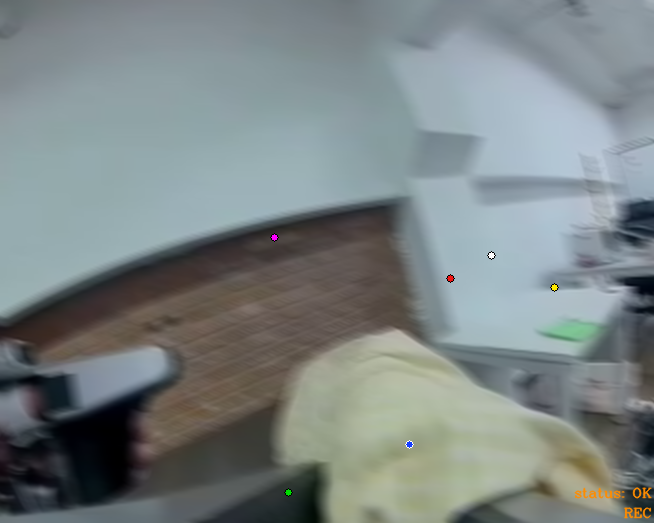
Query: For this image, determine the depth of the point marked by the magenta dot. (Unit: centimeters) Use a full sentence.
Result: By my estimate, the point marked by the magenta dot is 113.7cm from the camera.
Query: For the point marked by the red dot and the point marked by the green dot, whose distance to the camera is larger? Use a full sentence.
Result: Between the point marked by the green dot and the point marked by the red dot, the one that lies farther from the camera is the point marked by the red dot.
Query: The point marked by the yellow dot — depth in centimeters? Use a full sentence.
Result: The point marked by the yellow dot has a depth from the camera of 183.7cm.
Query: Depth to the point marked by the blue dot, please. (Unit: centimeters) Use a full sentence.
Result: In camera coordinates, the point marked by the blue dot has a depth of 7.3cm.
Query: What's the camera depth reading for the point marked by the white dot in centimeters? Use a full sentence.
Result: From the viewpoint of this photo, the point marked by the white dot is 129.8cm away.
